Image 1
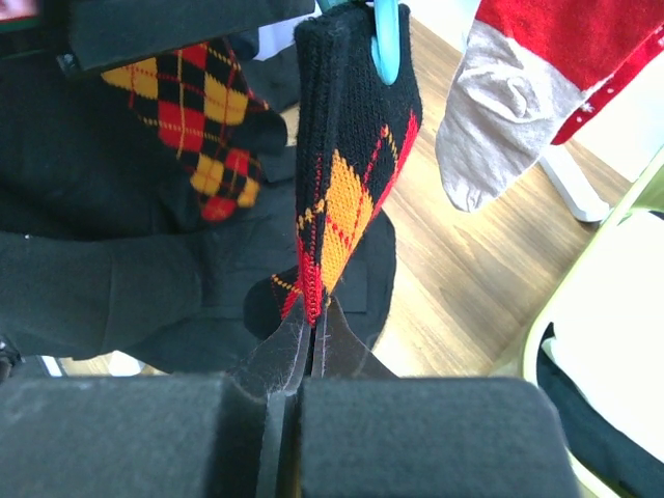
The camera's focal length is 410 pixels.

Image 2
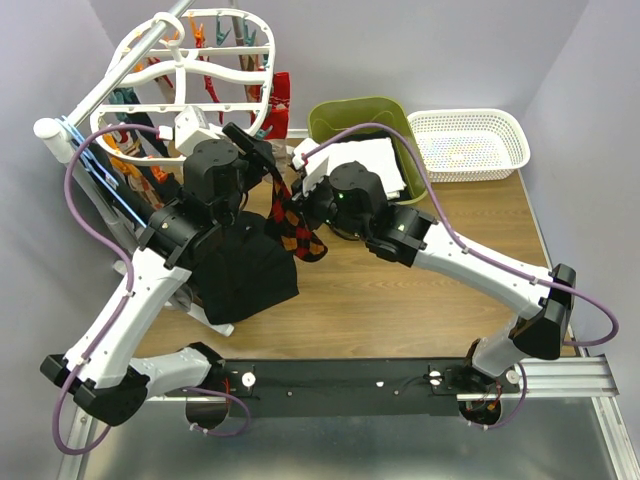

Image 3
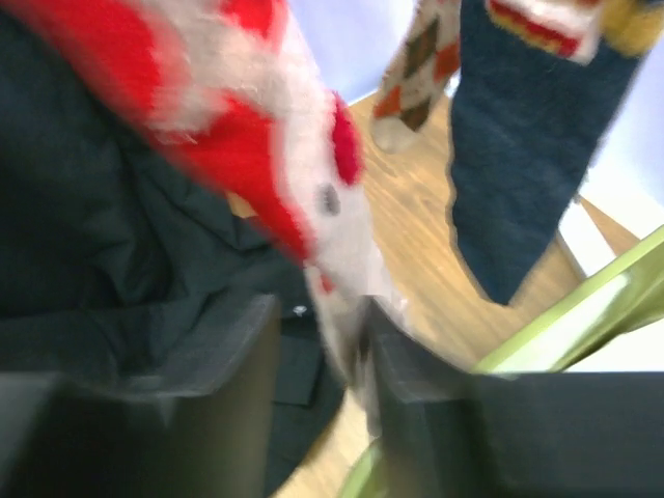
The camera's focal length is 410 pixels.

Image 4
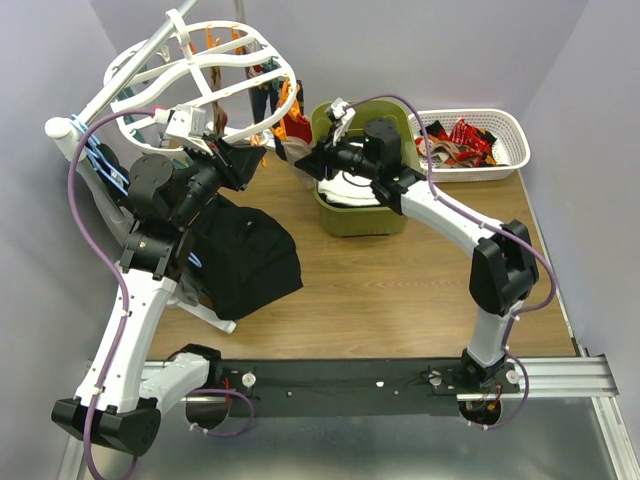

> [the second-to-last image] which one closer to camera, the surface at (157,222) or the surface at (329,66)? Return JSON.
{"answer": "surface at (157,222)"}
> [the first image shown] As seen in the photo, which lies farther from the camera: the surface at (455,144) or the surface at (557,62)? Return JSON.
{"answer": "surface at (455,144)"}
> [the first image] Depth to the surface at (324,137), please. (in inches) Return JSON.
{"answer_in": 3.4}
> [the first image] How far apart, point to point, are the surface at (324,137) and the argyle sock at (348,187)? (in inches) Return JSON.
{"answer_in": 0.7}
